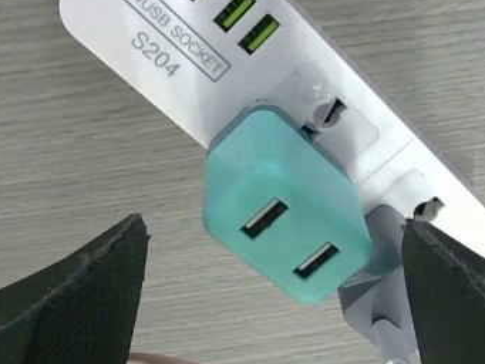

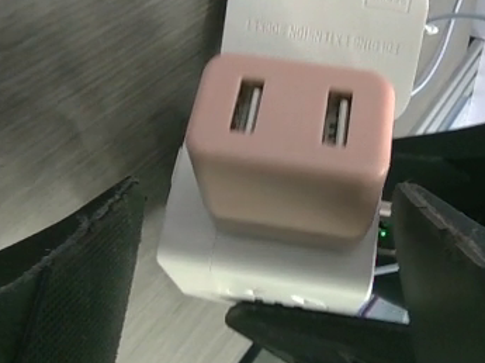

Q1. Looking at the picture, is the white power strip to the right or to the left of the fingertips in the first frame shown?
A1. left

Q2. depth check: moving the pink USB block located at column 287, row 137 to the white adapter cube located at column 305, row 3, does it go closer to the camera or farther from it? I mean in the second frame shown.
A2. farther

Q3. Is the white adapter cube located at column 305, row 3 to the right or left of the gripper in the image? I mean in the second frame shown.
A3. right

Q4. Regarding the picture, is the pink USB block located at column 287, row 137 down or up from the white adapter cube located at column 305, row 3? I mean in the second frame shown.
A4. down

